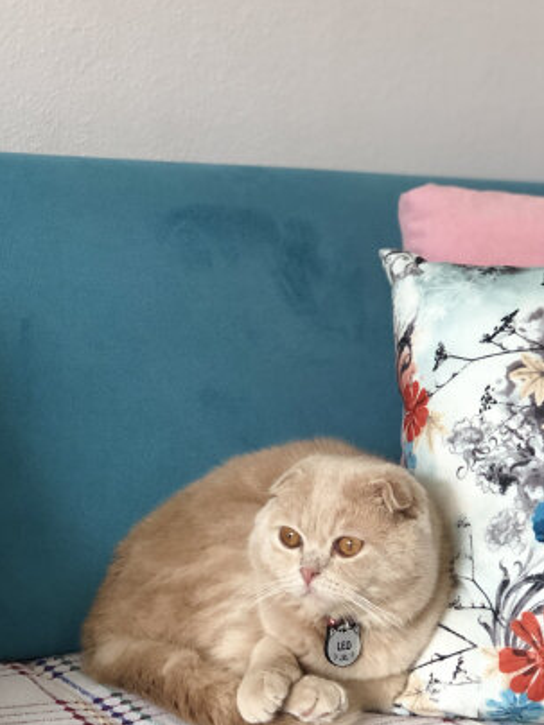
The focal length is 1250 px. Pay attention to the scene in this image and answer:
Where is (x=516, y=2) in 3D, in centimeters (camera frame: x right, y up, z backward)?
(41, 60, -212)

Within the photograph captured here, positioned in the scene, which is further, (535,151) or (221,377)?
(535,151)

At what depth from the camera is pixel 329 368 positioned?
162 centimetres

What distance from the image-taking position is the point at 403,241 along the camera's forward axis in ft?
5.46

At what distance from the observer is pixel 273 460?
1.45m

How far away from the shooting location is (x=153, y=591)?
136 centimetres

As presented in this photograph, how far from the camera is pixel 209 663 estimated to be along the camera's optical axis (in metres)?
1.29

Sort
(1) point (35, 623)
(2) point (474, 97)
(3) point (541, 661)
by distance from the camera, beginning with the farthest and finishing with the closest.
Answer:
1. (2) point (474, 97)
2. (1) point (35, 623)
3. (3) point (541, 661)

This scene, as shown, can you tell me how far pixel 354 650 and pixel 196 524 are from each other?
0.24m

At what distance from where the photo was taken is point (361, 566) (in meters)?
1.21

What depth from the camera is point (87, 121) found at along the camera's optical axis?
1.71m

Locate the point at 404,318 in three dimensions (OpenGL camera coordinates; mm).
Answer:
(148, 49, -1390)

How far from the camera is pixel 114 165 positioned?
5.06 feet

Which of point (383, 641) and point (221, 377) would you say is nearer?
point (383, 641)

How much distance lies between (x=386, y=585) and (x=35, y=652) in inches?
18.4

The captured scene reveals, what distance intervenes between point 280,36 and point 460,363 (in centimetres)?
76

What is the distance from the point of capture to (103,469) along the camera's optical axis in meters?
1.47

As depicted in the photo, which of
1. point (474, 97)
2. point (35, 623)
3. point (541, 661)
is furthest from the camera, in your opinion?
point (474, 97)

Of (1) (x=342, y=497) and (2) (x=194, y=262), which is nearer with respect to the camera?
(1) (x=342, y=497)

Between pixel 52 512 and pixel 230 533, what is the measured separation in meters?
0.23

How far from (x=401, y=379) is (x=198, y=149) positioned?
581mm

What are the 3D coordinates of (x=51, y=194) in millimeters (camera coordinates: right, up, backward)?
(-259, 197, -1481)

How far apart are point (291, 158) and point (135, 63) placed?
290 millimetres
